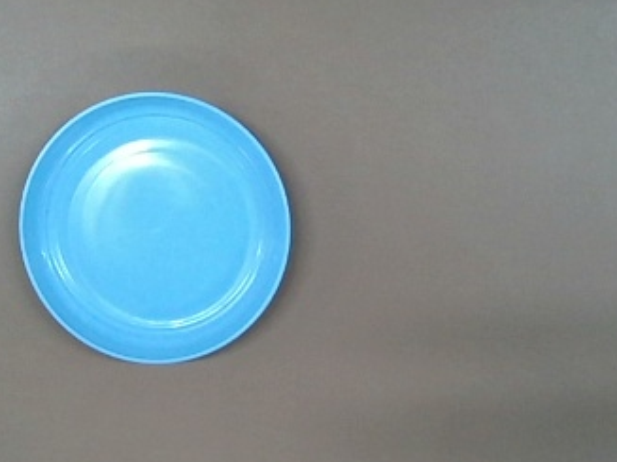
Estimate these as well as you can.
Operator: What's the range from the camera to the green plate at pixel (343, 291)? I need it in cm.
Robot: Not in frame
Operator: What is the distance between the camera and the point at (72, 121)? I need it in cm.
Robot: 51.8
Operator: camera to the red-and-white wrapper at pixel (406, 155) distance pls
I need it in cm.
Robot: Not in frame
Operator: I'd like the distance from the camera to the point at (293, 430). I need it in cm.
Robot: 56.6
